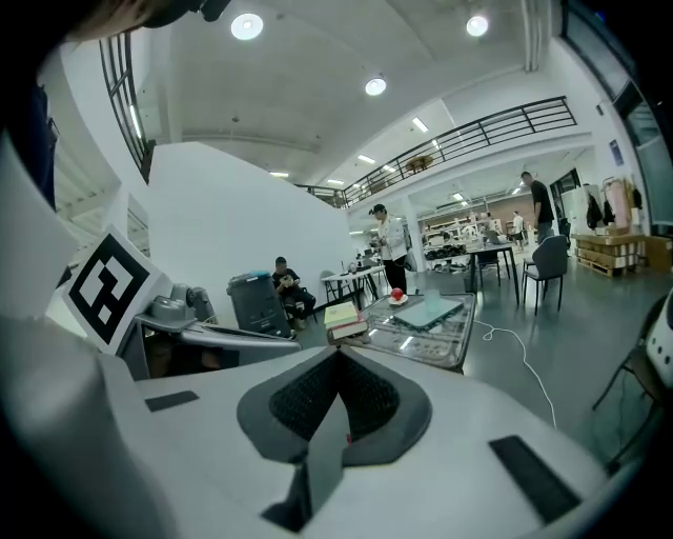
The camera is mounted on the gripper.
Which has more distance from the camera: the spot at pixel (425, 266) or the spot at pixel (272, 248)? Answer in JSON.

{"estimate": "spot at pixel (425, 266)"}

I'd like the distance from the camera to the cup. I need it in m. Answer in JSON.

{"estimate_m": 0.7}

Quick one: depth of the spot at pixel (324, 134) (m)? Answer in JSON.

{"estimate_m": 4.7}

